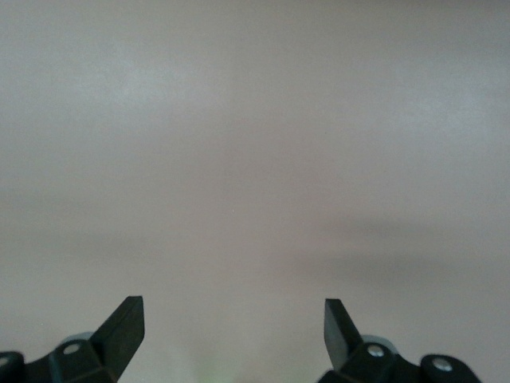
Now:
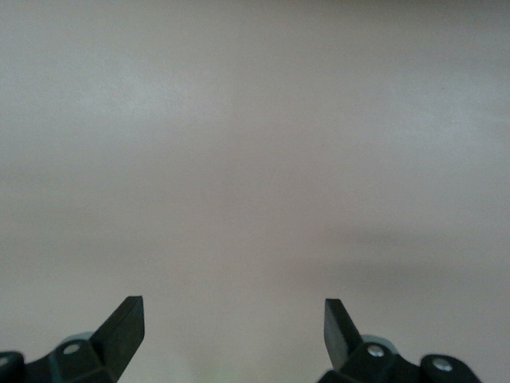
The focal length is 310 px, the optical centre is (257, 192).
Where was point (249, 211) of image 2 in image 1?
[249, 201]
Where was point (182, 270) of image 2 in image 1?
[181, 262]
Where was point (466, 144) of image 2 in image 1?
[474, 132]
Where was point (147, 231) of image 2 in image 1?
[144, 222]
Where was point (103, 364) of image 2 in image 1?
on the gripper
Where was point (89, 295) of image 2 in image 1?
[85, 287]
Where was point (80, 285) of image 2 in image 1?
[76, 277]
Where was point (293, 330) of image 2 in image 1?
[294, 322]
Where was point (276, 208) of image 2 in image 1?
[277, 198]
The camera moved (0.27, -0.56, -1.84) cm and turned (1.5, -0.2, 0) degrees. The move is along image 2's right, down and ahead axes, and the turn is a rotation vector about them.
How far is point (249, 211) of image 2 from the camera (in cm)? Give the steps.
Same point in image 1: (249, 201)
Lens distortion: small
Without the rotation = (249, 201) rotated by (-1.5, 0.2, 0) degrees = (250, 209)
Shift in y = 209 - 211 = -2 px, too small to triangulate
Estimated depth ~ 58.9 cm
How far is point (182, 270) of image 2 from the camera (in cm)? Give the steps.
Same point in image 1: (181, 262)
Lens distortion: small
Without the rotation = (181, 262) rotated by (-1.5, 0.2, 0) degrees = (182, 271)
Shift in y = 271 - 270 = 1 px, too small to triangulate
Estimated depth ~ 60.9 cm
